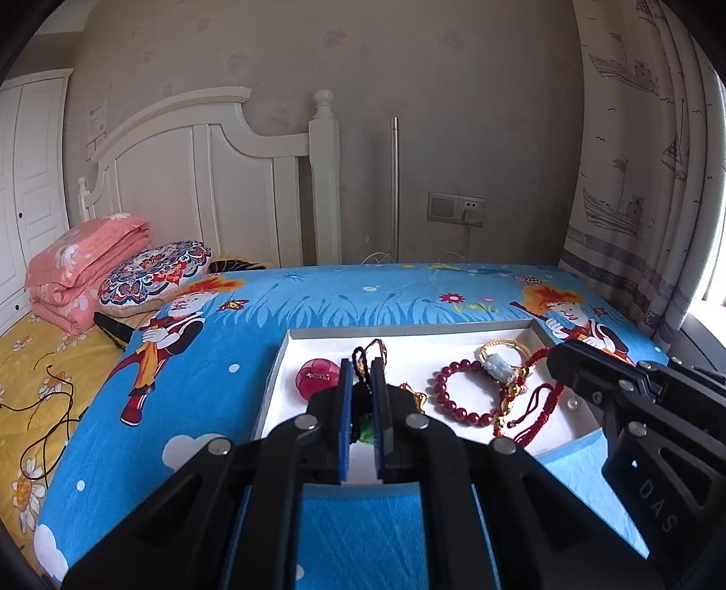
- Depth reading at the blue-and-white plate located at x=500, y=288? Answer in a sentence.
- I can't spot any blue-and-white plate.
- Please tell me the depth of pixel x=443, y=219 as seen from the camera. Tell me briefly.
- 80.8 cm, roughly.
